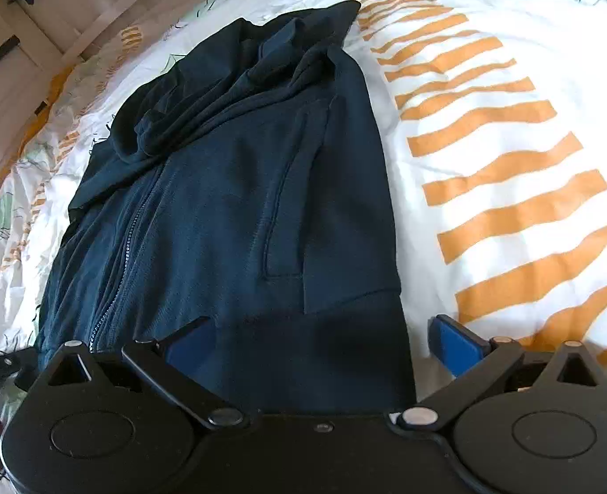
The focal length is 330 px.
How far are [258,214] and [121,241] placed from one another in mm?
166

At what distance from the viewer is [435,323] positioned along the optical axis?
4.50 inches

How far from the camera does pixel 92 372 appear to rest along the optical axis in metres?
0.07

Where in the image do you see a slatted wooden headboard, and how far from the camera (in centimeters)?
(100, 7), 89.3 centimeters

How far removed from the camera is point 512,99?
149 millimetres

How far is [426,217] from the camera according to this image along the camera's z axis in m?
0.15

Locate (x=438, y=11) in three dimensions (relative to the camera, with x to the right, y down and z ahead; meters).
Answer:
(0.121, -0.219, 0.228)

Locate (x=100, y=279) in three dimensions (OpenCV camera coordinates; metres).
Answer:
(-0.190, 0.030, 0.263)

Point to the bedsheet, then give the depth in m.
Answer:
(520, 131), 0.138 m

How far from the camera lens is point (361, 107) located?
19.4cm

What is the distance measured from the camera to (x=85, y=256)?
307 millimetres

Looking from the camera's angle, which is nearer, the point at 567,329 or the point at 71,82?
the point at 567,329

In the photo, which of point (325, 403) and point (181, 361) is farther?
point (325, 403)

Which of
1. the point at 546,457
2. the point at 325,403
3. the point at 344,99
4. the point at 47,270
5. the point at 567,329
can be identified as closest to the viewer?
the point at 546,457

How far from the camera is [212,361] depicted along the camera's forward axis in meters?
0.16

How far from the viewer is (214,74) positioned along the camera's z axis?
312 mm

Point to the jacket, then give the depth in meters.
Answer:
[233,202], 0.210 meters

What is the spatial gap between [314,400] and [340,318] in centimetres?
3.7

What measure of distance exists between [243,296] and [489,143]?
151 millimetres

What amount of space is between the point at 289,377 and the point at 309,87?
0.697ft
